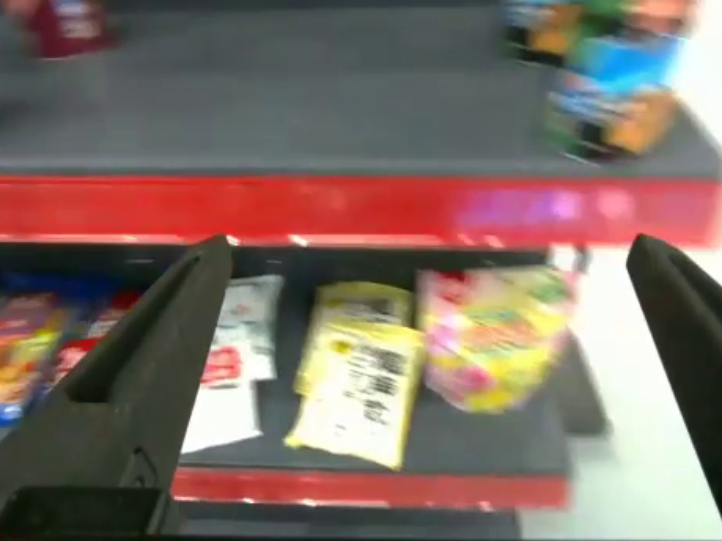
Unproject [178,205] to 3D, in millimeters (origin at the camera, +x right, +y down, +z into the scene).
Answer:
(-107, -38, 313)

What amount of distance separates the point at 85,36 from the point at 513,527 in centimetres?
96.2

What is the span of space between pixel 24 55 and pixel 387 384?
0.52m

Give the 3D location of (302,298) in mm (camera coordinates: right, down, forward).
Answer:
(-87, 44, 800)

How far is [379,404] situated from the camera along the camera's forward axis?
0.65 metres

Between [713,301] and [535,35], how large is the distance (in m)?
0.34

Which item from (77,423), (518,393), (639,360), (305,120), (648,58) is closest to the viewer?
(77,423)

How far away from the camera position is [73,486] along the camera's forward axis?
7.0cm

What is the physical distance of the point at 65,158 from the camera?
325 millimetres

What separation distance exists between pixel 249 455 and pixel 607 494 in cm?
85.5

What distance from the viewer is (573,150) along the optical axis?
0.967 feet

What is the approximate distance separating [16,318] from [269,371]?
389mm

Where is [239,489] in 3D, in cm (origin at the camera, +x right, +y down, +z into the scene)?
(-14.6, 26.9, 63.9)

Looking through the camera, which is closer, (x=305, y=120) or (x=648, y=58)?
(x=648, y=58)

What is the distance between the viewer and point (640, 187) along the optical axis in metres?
0.28

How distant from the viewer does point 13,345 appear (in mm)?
740

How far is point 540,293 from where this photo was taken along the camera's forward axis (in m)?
0.54

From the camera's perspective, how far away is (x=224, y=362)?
679mm

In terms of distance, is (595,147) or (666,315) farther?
(595,147)

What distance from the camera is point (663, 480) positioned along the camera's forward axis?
1108 millimetres

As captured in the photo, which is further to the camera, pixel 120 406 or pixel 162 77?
pixel 162 77

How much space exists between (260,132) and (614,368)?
1.24 m

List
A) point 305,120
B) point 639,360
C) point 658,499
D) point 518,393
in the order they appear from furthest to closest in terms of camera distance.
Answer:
point 639,360 → point 658,499 → point 518,393 → point 305,120
